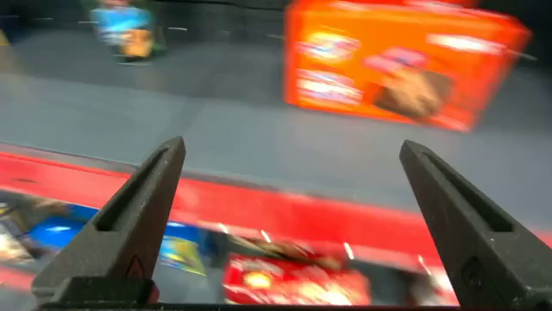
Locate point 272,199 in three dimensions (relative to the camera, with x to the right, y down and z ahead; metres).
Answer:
(-0.002, 0.040, 0.250)

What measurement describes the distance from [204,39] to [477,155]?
16.79 inches

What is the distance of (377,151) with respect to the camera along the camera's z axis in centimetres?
28.1

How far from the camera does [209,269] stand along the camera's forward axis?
0.582 metres

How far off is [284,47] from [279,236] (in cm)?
31.2

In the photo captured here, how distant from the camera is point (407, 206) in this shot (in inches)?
9.21

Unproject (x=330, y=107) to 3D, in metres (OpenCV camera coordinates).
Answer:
(0.067, -0.055, 0.337)

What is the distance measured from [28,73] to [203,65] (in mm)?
244

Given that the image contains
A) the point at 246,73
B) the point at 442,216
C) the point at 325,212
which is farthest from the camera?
the point at 246,73

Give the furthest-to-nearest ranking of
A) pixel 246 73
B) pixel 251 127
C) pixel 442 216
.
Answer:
pixel 246 73, pixel 251 127, pixel 442 216

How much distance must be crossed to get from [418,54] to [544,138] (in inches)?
6.47

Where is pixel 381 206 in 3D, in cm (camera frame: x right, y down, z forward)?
(9.0, 4.4, 23.6)

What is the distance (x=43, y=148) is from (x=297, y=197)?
0.254m

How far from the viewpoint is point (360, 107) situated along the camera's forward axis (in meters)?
0.332

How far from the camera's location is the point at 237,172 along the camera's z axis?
258 millimetres

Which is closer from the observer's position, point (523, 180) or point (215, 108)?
point (523, 180)

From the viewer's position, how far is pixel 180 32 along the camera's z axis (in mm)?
479

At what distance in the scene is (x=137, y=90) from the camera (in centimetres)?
35.9

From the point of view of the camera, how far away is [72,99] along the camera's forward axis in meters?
0.344

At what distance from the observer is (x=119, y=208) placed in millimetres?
83

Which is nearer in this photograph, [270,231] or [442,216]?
[442,216]

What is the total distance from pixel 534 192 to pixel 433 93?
131 mm
